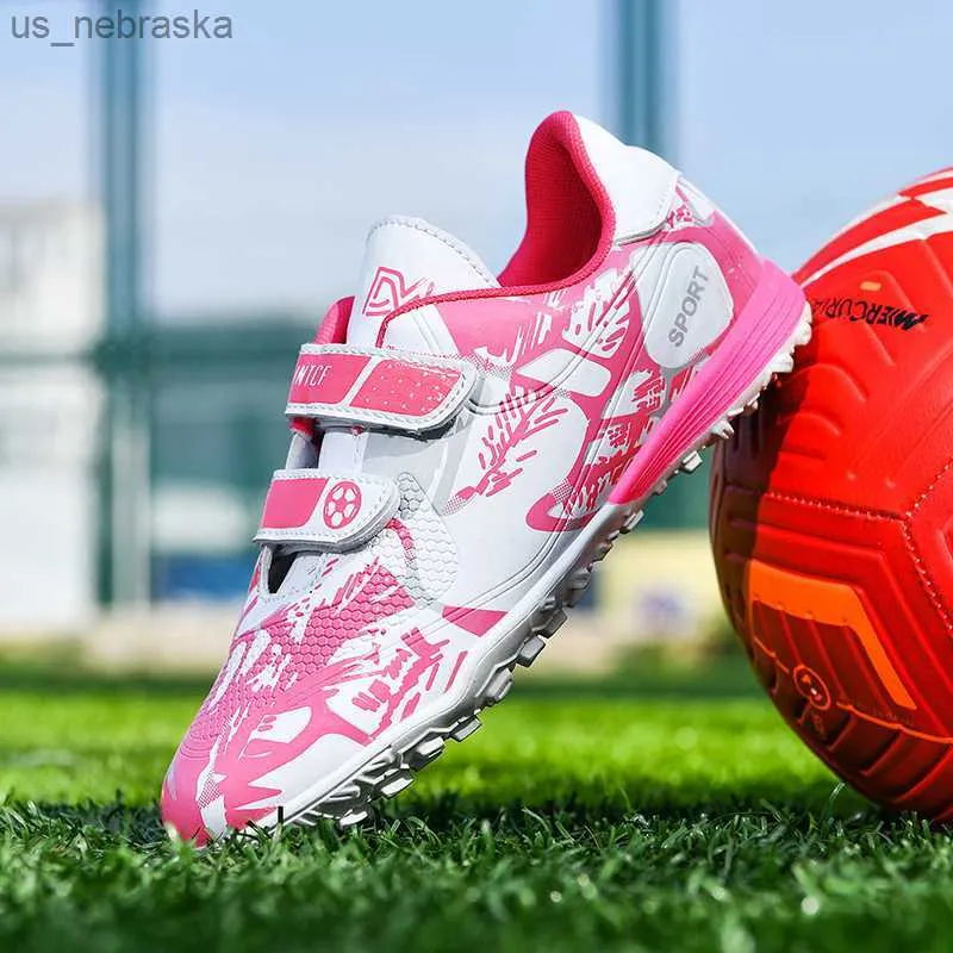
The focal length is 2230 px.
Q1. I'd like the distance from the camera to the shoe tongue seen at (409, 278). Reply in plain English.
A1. From the viewpoint of this photo, the shoe tongue seen at (409, 278) is 22.4 in away.

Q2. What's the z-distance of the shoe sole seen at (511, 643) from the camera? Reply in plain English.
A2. The shoe sole seen at (511, 643) is at a depth of 22.0 in.

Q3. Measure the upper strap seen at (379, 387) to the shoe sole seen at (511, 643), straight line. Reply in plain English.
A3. Measured in 3D, the distance from the upper strap seen at (379, 387) to the shoe sole seen at (511, 643) is 2.8 in.

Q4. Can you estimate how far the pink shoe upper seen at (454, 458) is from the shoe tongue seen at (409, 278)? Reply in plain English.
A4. The shoe tongue seen at (409, 278) and the pink shoe upper seen at (454, 458) sit about 1.9 in from each other.

